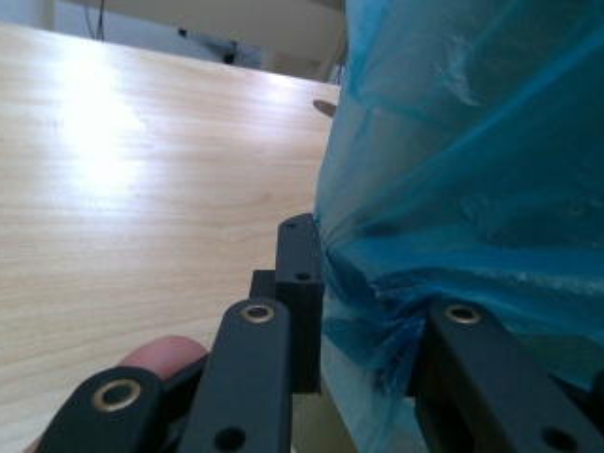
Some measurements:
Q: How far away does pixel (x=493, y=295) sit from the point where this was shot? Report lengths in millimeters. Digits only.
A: 82
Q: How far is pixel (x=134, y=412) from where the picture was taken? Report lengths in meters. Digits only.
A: 0.051
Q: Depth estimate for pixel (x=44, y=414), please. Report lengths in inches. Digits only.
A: 5.9
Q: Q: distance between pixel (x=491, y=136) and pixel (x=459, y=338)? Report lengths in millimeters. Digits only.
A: 38
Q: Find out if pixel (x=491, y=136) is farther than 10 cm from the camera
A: No.
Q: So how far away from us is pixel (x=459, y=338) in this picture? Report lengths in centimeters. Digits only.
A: 6.5
